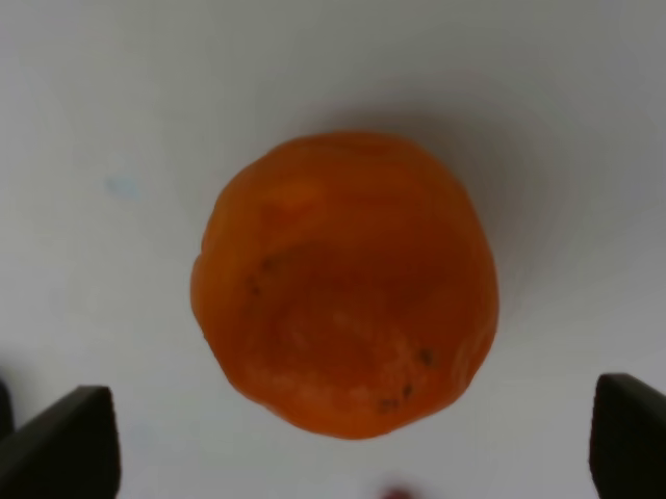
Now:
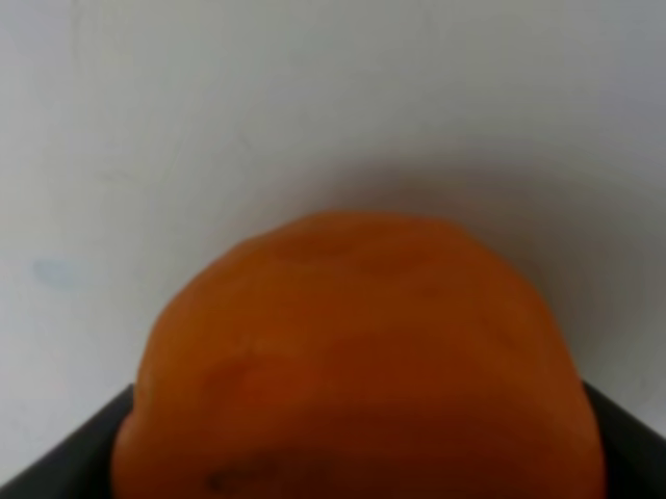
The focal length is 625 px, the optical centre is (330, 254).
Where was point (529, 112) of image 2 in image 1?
[438, 70]
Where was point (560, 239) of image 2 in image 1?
[461, 158]
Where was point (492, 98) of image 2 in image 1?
[414, 60]
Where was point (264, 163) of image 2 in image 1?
[263, 103]
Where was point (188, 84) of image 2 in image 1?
[214, 48]
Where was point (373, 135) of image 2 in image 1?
[336, 85]
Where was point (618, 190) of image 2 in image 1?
[497, 124]
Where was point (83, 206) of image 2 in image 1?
[136, 133]
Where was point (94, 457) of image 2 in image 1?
on the gripper
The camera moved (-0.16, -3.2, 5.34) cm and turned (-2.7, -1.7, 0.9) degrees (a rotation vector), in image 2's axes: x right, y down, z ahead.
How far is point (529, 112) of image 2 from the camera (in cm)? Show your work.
Same point in image 1: (438, 70)
Lens distortion: small
Without the rotation = (438, 70) rotated by (2.7, 1.7, -0.9) degrees = (456, 35)
Disparity in y = 35 − 112 = -77 px
Pixels from centre = 35 − 254 = -219 px
Depth = (focal length × move down − pixels from centre × move ahead) ÷ disparity = (625 × (-3.2) − (-219) × 5.34) ÷ (-77) = (-2000 − (-1169.46)) ÷ (-77) = -830.54 ÷ (-77) = 10.8 cm
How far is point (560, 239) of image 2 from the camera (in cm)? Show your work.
Same point in image 1: (461, 158)
Lens distortion: small
Without the rotation = (461, 158) rotated by (2.7, 1.7, -0.9) degrees = (480, 125)
Disparity in y = 125 − 239 = -114 px
Pixels from centre = 125 − 254 = -129 px
Depth = (focal length × move down − pixels from centre × move ahead) ÷ disparity = (625 × (-3.2) − (-129) × 5.34) ÷ (-114) = (-2000 − (-688.86)) ÷ (-114) = -1311.14 ÷ (-114) = 11.5 cm
